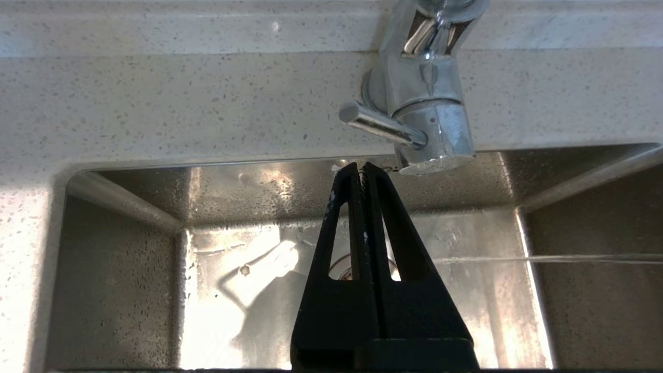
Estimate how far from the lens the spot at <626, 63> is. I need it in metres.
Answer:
0.314 m
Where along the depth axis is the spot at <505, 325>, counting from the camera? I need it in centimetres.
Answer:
46.2 cm
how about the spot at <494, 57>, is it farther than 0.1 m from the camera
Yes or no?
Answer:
yes
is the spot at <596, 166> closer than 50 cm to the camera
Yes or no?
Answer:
yes
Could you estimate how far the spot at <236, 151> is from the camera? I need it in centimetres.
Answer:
27.5 cm
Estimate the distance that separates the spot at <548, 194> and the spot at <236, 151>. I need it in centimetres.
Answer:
35.6 cm
